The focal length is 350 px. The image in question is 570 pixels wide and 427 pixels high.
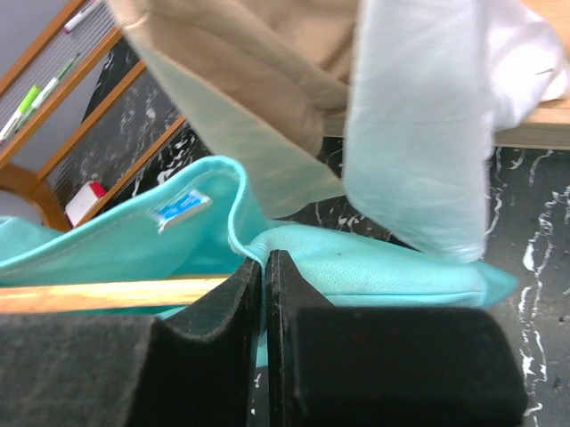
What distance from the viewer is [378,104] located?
120mm

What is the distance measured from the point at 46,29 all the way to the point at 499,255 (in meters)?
0.66

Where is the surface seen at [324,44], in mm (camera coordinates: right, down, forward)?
(37, -166, 334)

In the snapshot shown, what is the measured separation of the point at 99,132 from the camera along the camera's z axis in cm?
64.0

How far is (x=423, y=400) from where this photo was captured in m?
0.03

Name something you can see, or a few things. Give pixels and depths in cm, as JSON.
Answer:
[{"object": "label", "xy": [181, 206], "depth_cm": 15.3}]

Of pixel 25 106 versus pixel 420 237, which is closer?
pixel 420 237

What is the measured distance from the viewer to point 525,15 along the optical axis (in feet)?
1.12

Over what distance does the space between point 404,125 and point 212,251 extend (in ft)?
0.35

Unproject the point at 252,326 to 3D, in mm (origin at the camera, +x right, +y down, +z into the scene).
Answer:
(-10, 34, 110)

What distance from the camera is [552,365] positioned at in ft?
1.03

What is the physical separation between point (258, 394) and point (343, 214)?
23.5 cm

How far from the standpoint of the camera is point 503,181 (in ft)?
1.22

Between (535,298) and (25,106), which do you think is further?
(25,106)

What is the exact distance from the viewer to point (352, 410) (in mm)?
32

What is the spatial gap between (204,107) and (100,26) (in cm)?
40.1

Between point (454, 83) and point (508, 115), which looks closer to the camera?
point (454, 83)

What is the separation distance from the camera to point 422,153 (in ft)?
0.47
